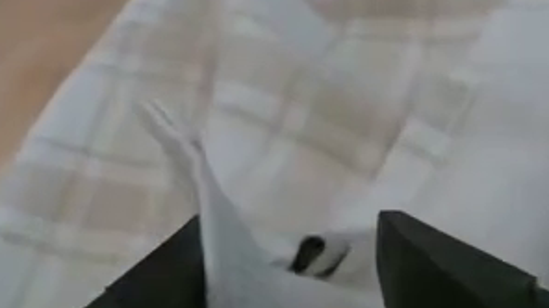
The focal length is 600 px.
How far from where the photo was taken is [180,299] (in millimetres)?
72

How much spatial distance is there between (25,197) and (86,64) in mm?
74

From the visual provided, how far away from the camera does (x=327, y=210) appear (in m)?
0.20

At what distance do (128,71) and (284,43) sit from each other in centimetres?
7.1

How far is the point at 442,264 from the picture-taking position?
82mm

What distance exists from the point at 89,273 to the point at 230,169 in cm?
6.1

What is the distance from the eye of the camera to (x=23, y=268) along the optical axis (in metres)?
0.21

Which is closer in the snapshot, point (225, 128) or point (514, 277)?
point (514, 277)

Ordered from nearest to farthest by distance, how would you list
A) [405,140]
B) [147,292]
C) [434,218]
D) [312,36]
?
[147,292]
[434,218]
[405,140]
[312,36]

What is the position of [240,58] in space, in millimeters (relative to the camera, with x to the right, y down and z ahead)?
(-15, -40, 250)

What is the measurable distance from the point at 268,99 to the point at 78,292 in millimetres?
99

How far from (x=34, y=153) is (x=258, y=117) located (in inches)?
3.70

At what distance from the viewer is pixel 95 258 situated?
208mm

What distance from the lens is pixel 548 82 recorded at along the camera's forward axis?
213 millimetres

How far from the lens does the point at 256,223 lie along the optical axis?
0.652 ft

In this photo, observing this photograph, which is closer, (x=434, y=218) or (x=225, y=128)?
(x=434, y=218)

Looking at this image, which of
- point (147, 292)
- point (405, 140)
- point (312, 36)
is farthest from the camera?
point (312, 36)

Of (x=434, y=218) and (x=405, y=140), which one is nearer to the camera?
(x=434, y=218)

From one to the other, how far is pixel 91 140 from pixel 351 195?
0.11 m

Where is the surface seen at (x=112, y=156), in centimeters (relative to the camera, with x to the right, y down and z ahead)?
(-6.5, 0.1, 23.5)

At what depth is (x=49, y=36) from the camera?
0.31 meters

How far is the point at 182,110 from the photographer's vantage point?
24.5 cm

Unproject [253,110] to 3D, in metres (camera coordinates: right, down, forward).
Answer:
(-0.009, -0.017, 0.231)
